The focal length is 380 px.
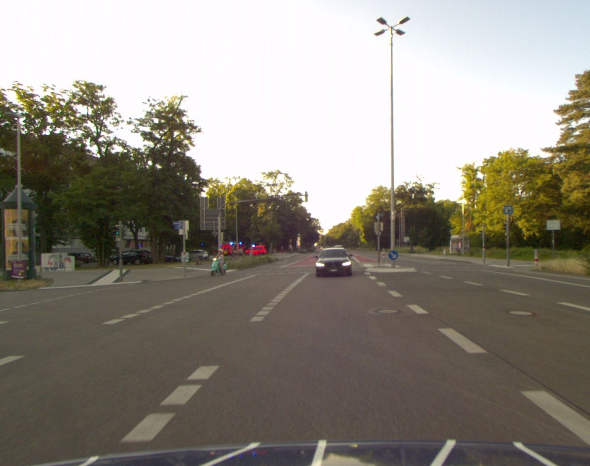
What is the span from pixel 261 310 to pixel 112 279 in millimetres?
17543

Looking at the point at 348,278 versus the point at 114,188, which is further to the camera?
the point at 114,188

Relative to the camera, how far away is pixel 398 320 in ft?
26.0

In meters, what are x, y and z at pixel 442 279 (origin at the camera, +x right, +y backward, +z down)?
(6.92, -17.12, 2.17)

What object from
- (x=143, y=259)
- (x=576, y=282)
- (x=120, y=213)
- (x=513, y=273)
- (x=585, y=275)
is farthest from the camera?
(x=143, y=259)

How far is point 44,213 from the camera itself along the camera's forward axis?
147 feet

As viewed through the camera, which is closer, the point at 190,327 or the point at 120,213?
the point at 190,327

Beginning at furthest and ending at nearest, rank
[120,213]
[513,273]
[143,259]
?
1. [143,259]
2. [120,213]
3. [513,273]

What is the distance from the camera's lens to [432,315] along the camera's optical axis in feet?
27.6

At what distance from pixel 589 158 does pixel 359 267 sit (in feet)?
149

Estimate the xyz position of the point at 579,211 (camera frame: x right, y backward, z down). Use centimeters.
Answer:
(4576, -5771, -330)

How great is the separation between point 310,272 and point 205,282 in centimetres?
670

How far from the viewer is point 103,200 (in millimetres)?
35401

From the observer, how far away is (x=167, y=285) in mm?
19209

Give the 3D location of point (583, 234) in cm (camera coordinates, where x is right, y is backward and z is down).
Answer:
(4887, -6064, 29)

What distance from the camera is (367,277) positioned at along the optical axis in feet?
61.2

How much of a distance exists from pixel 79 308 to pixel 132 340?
5.58 metres

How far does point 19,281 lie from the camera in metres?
22.3

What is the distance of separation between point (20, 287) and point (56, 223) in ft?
109

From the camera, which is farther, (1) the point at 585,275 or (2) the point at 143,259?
(2) the point at 143,259

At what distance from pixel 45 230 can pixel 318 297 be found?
4516 centimetres

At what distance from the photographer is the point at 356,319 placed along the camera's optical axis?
27.3 ft

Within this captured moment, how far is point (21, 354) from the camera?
21.7 feet
